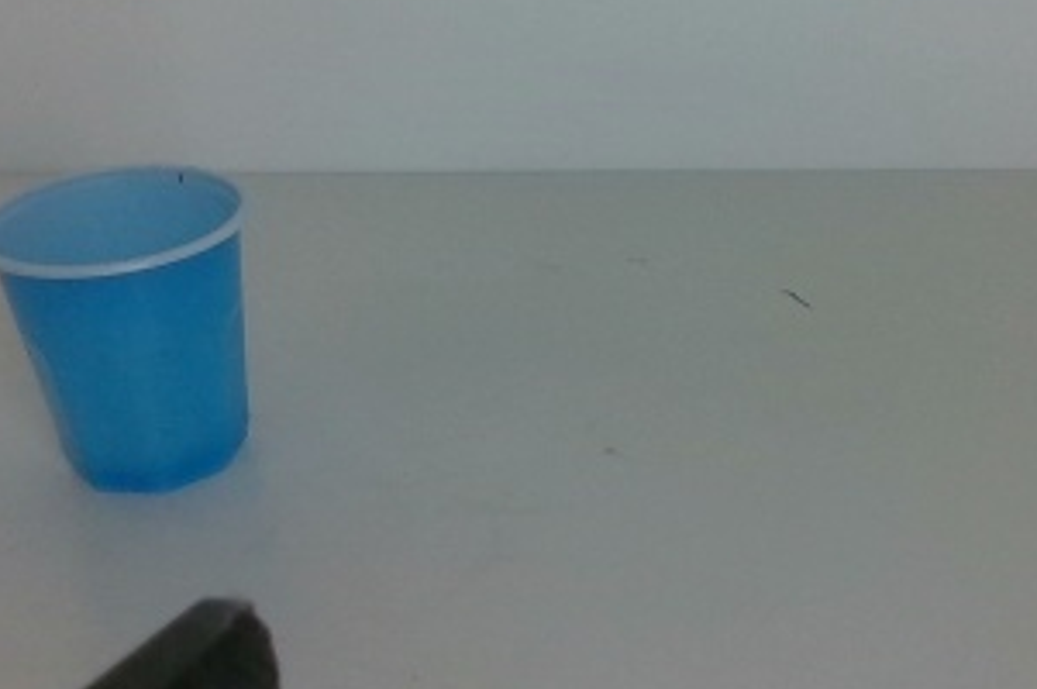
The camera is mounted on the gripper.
What's the biggest dimension of the cup near x=153, y=287? [metres]
0.091 metres
Distance of the cup near x=153, y=287 from the lens? [metres]
0.405 metres
